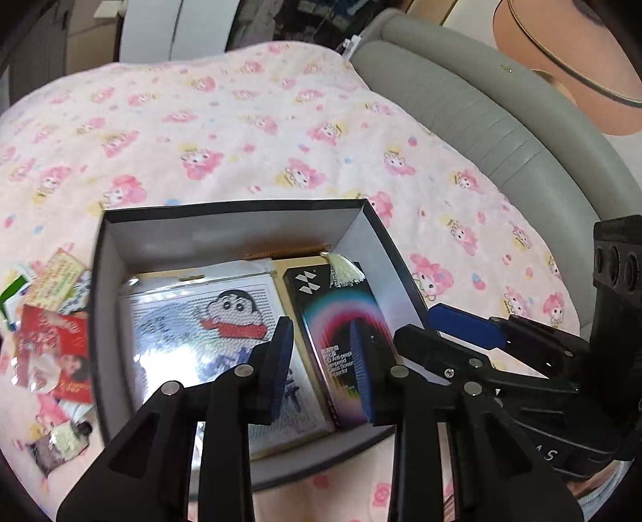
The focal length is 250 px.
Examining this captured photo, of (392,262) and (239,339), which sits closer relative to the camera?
(239,339)

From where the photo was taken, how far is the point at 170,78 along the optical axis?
0.485 metres

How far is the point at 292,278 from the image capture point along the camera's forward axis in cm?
27.2

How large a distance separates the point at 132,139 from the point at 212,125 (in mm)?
182

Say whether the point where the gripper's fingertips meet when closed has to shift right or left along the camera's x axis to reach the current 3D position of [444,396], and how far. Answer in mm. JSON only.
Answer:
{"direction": "right", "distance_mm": 44}

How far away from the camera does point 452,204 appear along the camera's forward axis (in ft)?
1.542

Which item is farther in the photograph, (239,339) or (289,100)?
(289,100)

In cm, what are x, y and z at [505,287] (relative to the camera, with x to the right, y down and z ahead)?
(34.7, 4.8, 36.1)

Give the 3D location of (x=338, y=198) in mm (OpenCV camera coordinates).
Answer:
(33, -112, 422)

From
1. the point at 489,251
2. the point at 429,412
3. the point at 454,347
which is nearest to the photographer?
the point at 429,412

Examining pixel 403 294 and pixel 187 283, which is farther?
pixel 403 294

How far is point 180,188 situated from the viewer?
325mm

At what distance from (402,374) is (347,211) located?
245mm

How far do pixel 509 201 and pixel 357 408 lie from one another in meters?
0.658

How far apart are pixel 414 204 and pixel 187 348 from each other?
43.6cm

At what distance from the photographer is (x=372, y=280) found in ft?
1.010

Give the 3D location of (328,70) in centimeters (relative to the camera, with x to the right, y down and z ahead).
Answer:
(3.4, -75.1, 75.0)

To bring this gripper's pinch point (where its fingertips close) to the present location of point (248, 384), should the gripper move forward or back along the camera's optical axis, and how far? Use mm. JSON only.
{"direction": "back", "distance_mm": 56}

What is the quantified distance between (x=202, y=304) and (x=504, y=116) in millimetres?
906

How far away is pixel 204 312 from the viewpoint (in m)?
0.215

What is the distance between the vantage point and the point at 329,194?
42.5cm

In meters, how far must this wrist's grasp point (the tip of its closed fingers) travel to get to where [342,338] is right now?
0.135

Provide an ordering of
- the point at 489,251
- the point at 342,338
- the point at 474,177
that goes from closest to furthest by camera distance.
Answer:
the point at 342,338 < the point at 489,251 < the point at 474,177

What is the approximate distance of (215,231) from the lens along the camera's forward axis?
0.239 metres

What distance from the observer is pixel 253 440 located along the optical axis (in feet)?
0.560

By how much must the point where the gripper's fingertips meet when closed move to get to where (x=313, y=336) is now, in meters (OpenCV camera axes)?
(-0.006, 0.041, 0.115)

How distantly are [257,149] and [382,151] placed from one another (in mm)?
277
